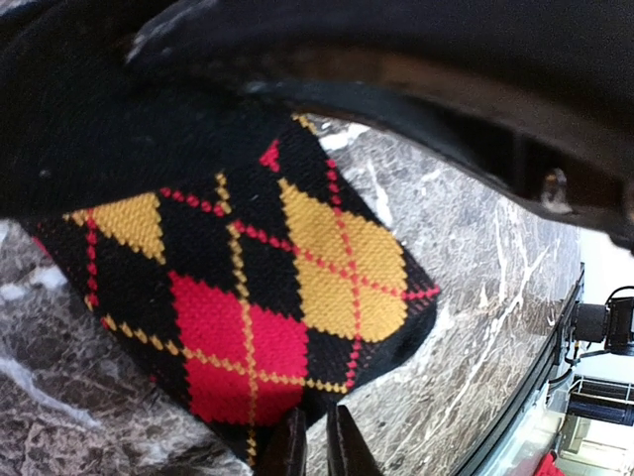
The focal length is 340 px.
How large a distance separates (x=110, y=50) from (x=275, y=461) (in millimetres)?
100

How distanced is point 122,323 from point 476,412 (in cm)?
24.2

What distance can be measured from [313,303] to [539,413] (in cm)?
46.1

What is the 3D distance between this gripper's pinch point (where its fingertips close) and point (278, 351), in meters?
0.023

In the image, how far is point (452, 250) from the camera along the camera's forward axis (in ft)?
0.555

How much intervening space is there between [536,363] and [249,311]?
380mm

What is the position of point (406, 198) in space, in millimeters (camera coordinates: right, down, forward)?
(42, -18, 143)

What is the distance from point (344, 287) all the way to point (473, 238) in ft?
0.381

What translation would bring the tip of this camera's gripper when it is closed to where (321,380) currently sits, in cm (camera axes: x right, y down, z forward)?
(0.2, -0.6, 1.4)

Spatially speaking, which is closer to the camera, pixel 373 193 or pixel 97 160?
pixel 97 160

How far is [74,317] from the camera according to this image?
0.068 meters

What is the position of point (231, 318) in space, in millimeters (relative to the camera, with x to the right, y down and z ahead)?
(-21, 21, 87)

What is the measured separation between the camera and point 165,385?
0.080 meters

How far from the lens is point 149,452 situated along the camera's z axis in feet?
0.252

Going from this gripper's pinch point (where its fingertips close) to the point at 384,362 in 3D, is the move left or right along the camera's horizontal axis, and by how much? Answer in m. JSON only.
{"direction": "right", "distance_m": 0.027}

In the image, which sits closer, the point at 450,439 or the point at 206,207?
the point at 206,207

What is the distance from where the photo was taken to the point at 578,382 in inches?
22.46

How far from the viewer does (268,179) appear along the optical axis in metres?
0.095

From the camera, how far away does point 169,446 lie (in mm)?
81

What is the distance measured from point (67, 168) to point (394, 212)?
117 mm

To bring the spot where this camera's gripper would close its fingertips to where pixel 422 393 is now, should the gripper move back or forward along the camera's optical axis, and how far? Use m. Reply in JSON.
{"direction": "forward", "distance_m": 0.067}

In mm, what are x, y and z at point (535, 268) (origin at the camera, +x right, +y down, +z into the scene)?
(220, 28, 280)

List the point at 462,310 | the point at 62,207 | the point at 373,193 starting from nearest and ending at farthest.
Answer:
the point at 62,207 < the point at 373,193 < the point at 462,310

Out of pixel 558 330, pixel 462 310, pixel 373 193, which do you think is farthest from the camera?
pixel 558 330

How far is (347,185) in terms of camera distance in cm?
11.1

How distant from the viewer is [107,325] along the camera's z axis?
7.1 cm

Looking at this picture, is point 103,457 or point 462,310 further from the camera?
point 462,310
